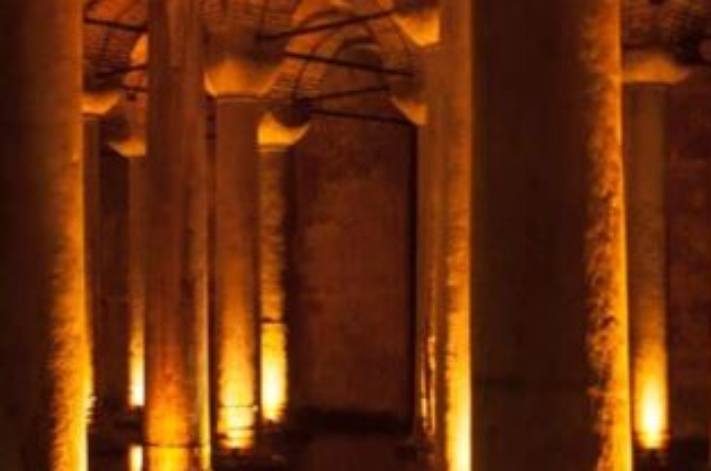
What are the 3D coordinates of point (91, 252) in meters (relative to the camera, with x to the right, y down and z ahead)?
(-3.82, 0.25, 20.04)

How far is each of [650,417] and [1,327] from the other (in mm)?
10574

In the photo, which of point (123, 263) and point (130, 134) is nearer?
point (130, 134)

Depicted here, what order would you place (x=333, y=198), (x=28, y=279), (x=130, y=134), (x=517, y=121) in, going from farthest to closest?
(x=333, y=198), (x=130, y=134), (x=28, y=279), (x=517, y=121)

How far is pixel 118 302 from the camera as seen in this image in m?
26.9

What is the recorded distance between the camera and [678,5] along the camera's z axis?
1669 cm

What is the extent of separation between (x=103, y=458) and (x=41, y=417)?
11.5 metres

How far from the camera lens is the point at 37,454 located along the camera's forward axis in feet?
23.0

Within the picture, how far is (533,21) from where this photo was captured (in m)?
4.70

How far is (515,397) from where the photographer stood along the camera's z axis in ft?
15.2

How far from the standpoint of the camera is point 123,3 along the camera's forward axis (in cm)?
1879

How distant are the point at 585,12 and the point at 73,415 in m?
3.74

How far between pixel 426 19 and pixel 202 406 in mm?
4871

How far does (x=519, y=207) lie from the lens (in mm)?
4691

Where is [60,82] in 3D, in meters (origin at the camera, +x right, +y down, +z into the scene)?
(-1.52, -0.79, 7.17)

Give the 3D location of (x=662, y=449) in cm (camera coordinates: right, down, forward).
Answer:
(357, 249, 1602)

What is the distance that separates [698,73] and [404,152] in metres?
5.97

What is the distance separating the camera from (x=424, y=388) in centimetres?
1629

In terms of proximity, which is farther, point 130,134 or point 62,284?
point 130,134

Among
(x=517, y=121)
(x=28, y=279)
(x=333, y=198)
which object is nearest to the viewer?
(x=517, y=121)

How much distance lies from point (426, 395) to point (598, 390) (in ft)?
37.8

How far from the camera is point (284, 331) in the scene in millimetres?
21951

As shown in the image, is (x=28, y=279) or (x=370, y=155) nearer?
(x=28, y=279)
